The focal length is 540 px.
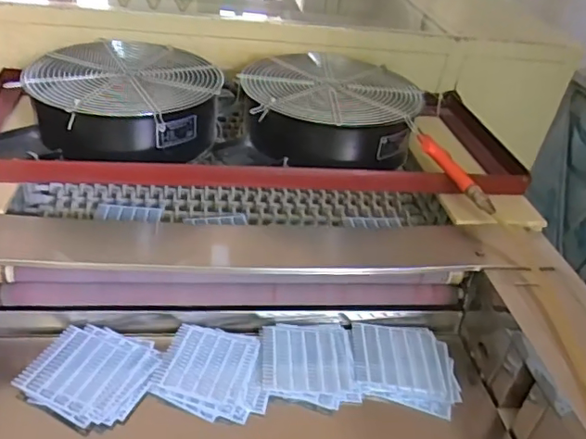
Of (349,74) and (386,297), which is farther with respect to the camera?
(349,74)

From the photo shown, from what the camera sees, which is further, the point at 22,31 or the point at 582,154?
the point at 582,154

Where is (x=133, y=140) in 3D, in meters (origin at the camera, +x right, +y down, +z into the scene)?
(-0.264, -0.131, 0.876)

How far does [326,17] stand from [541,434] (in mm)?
2259

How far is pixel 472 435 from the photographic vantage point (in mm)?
762

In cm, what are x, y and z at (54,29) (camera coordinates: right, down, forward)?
(-47.8, -38.2, 105.8)

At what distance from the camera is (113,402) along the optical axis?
65.1cm

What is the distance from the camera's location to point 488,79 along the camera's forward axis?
1294mm

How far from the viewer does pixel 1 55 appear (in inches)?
41.29

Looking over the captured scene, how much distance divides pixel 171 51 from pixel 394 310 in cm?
61.9

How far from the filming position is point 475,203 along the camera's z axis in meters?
0.863

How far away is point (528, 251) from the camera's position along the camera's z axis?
82.2cm

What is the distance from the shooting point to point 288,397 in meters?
0.698

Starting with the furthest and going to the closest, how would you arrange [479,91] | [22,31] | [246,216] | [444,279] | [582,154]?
[582,154] > [479,91] > [22,31] > [246,216] > [444,279]

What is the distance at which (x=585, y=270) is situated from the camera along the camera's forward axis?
2073mm

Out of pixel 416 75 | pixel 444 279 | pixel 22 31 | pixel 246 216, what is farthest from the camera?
pixel 416 75

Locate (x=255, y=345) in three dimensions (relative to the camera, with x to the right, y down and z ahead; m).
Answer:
(-0.052, 0.176, 0.745)

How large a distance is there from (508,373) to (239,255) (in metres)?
0.437

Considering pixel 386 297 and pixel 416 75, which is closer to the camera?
pixel 386 297

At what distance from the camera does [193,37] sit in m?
1.076

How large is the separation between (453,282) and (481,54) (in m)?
0.701

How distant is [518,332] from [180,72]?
26.45 inches

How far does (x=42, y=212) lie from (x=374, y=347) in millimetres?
563
